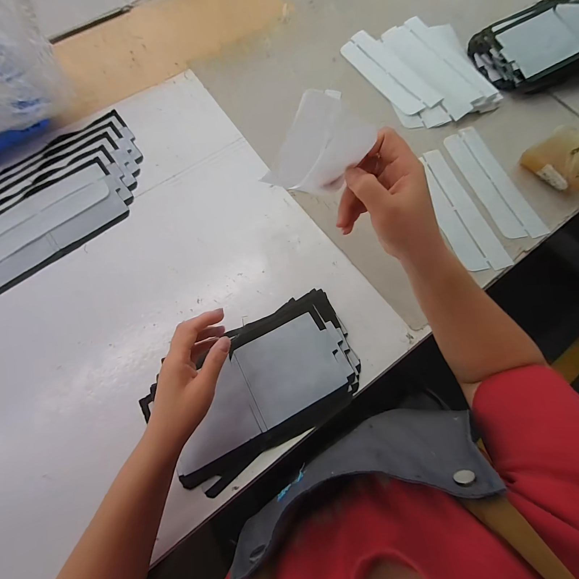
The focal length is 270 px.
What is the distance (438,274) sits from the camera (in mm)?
251

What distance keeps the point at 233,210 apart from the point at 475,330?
14.86 inches

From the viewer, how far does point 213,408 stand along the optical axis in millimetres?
338

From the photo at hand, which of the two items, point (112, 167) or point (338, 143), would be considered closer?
point (338, 143)

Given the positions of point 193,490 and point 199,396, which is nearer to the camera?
point 199,396

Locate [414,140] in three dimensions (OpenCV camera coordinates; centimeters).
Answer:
(22.6, -27.0, 49.0)

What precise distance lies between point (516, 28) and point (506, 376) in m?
0.66

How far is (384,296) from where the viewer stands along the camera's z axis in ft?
1.29

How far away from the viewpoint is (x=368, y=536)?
198 millimetres

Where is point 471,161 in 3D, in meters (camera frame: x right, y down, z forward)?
(0.318, -0.223, 0.472)

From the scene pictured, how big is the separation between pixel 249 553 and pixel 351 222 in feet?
0.94

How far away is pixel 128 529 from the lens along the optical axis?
233 millimetres

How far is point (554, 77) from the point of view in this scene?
51.0cm

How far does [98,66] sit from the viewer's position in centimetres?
53.4

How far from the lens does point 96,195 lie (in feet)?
1.46

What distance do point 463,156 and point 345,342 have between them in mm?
397

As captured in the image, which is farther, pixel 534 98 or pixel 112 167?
pixel 534 98

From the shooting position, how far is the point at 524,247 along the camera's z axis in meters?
0.42

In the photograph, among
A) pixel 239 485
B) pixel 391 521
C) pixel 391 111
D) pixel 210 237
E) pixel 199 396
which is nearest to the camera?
pixel 391 521

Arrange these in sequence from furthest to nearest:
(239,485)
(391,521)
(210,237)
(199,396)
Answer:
(210,237), (239,485), (199,396), (391,521)

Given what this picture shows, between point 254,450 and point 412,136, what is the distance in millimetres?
569

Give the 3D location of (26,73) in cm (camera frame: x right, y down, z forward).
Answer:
(-37.5, -30.7, 38.5)

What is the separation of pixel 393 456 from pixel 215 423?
215mm
